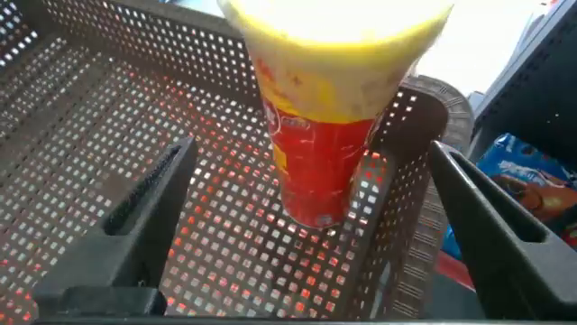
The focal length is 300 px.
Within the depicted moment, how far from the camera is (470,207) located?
0.316 feet

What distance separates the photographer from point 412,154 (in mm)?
284

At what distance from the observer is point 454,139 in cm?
21.9
